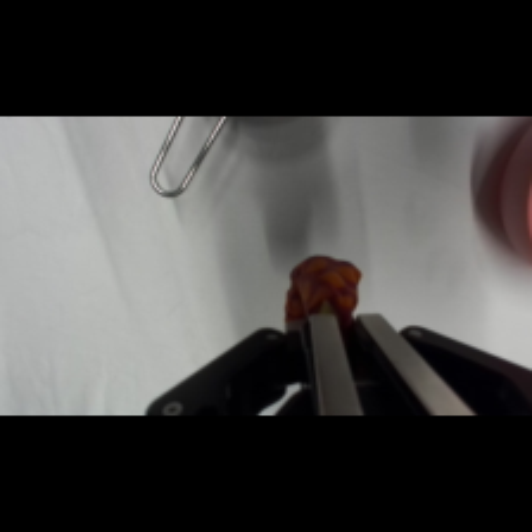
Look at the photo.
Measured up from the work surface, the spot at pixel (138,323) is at 0.0 centimetres.
